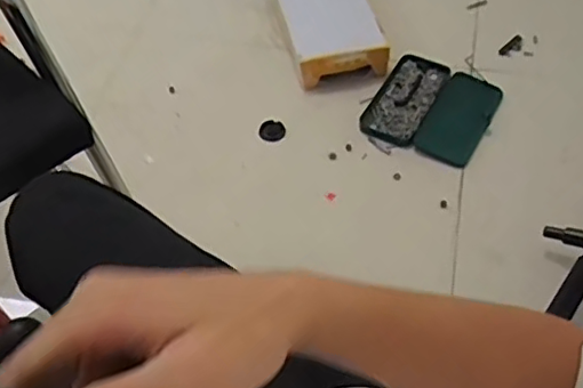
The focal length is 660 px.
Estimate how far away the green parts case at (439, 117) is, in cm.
142.0
